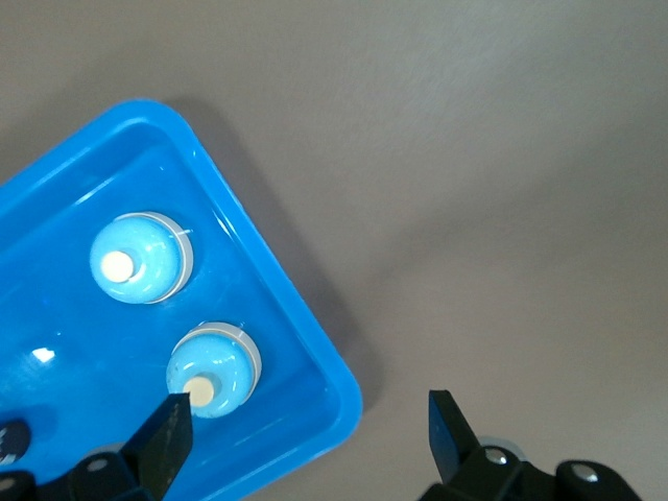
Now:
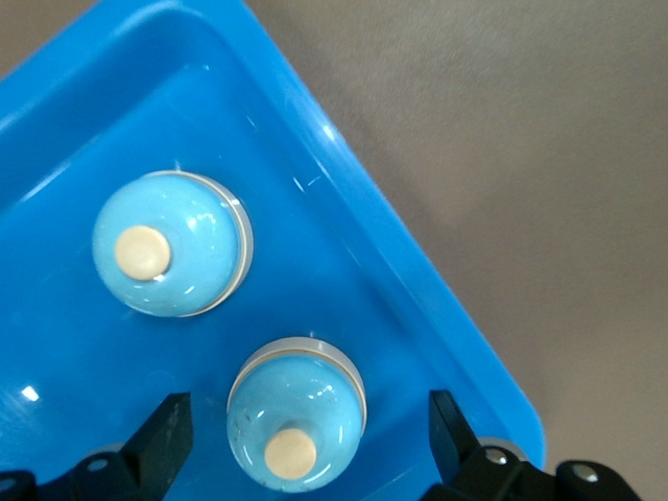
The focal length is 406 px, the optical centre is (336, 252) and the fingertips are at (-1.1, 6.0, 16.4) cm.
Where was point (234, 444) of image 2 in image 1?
[169, 384]
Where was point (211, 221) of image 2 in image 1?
[162, 247]
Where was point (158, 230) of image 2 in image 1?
[127, 254]
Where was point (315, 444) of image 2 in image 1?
[214, 387]
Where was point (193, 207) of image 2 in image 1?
[151, 238]
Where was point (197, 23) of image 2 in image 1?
[157, 130]
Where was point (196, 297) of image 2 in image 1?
[151, 293]
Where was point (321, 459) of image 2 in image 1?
[221, 397]
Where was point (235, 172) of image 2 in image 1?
[183, 213]
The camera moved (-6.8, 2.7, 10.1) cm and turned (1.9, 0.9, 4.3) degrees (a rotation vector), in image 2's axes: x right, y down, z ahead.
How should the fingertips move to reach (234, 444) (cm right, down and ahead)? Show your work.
Same point in image 1: (169, 384)
Lens distortion: small
Corrected for the turn = (169, 384) rotated by (-1.9, -0.9, -4.3) degrees = (171, 413)
Shift in x = 171 − 234 = -63 px
Pixels from centre = 171 − 336 = -165 px
Depth = (focal length × move right − pixels from centre × move ahead) ÷ shift = (406 × (-6.8) − (-165) × 10.1) ÷ (-63) = (-2760.8 − (-1666.5)) ÷ (-63) = -1094.3 ÷ (-63) = 17.4 cm
Right of the camera = (x − centre x) × depth ÷ focal length = (234 − 336) × 17.4 ÷ 406 = -4.4 cm
Down from the camera = (y − centre y) × depth ÷ focal length = (444 − 252) × 17.4 ÷ 406 = 8.2 cm
From the fingertips = (right, down, depth) − fingertips = (-4.4, 8.2, 17.4) − (-1.1, 6.0, 16.4) = (-3.3, 2.2, 1.0) cm
Between the fingers? no
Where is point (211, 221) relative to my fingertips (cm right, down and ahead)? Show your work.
Same point in image 1: (162, 247)
Lens distortion: small
Corrected for the turn = (162, 247) rotated by (-1.9, -0.9, -4.3) degrees = (155, 274)
Shift in x = 155 − 211 = -56 px
Pixels from centre = 155 − 336 = -181 px
Depth = (focal length × move right − pixels from centre × move ahead) ÷ shift = (406 × (-6.8) − (-181) × 10.1) ÷ (-56) = (-2760.8 − (-1828.1)) ÷ (-56) = -932.7 ÷ (-56) = 16.7 cm
Right of the camera = (x − centre x) × depth ÷ focal length = (211 − 336) × 16.7 ÷ 406 = -5.1 cm
Down from the camera = (y − centre y) × depth ÷ focal length = (221 − 252) × 16.7 ÷ 406 = -1.3 cm
From the fingertips = (right, down, depth) − fingertips = (-5.1, -1.3, 16.7) − (-1.1, 6.0, 16.4) = (-4.0, -7.3, 0.3) cm
Between the fingers? no
